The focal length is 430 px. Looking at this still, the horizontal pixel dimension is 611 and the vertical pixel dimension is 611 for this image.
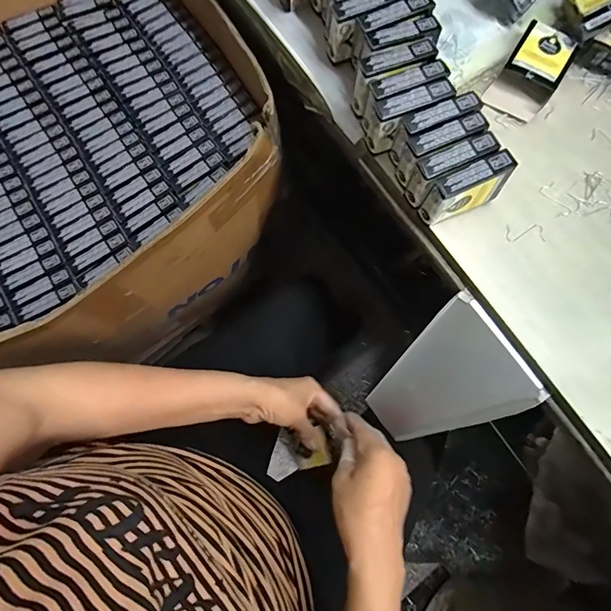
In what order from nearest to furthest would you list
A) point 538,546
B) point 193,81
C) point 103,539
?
point 103,539 → point 193,81 → point 538,546

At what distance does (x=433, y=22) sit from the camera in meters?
0.392

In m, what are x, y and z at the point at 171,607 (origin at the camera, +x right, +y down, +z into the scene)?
(-0.077, 0.174, 0.247)

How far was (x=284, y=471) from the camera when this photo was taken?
23.78 inches

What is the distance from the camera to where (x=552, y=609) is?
723 mm

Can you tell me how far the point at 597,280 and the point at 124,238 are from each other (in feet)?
1.590

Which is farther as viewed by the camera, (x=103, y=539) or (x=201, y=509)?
(x=201, y=509)

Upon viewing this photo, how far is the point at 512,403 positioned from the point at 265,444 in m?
0.341

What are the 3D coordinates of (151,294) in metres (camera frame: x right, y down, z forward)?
(-0.195, -0.014, 0.539)

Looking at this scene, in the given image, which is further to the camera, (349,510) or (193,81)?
(193,81)

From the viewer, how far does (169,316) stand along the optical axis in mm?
702

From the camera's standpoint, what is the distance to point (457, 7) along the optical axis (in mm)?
464

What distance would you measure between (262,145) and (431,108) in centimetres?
18.7

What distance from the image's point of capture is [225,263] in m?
0.655

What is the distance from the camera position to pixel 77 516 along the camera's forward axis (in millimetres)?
237

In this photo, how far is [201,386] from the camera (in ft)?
1.438

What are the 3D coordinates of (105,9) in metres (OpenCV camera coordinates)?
(-0.264, -0.391, 0.565)

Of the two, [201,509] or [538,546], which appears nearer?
[201,509]

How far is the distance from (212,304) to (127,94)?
1.470 feet

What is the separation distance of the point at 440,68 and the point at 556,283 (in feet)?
0.721

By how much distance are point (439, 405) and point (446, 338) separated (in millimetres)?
71

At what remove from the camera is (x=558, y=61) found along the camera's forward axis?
42.4 cm

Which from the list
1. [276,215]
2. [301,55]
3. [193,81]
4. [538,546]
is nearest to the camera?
[301,55]
